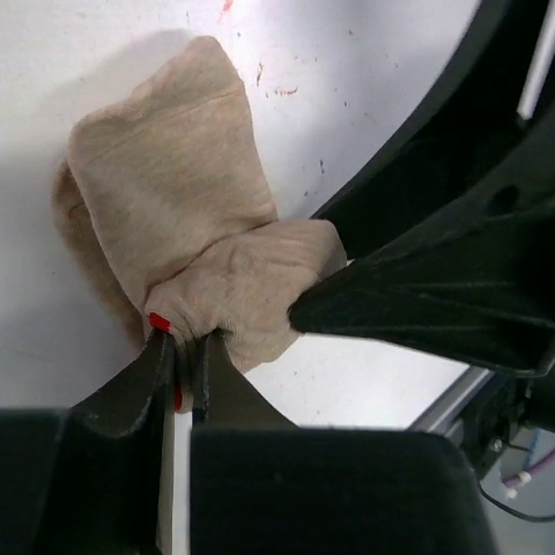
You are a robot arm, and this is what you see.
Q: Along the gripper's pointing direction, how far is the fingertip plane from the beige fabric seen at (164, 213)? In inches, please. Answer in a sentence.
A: Projected onto the approach axis, the distance from the fingertips to the beige fabric seen at (164, 213) comes to 1.1 inches.
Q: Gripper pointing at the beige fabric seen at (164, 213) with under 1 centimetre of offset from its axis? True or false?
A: False
